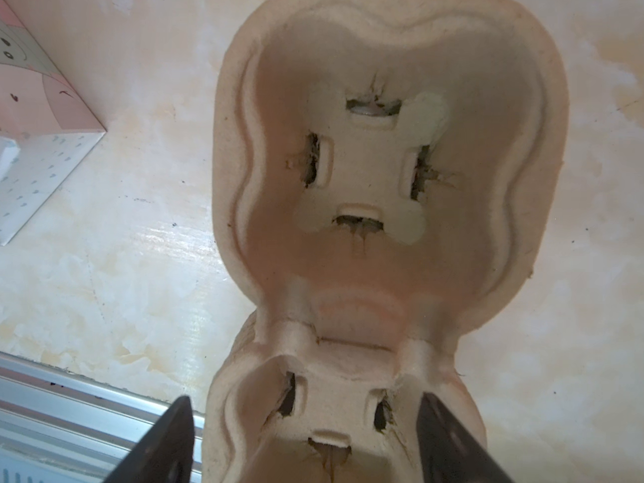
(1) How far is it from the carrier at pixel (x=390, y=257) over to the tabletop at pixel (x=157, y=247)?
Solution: 14.8 cm
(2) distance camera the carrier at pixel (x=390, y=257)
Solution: 13.8 cm
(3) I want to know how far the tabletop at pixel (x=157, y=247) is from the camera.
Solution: 20.6 cm
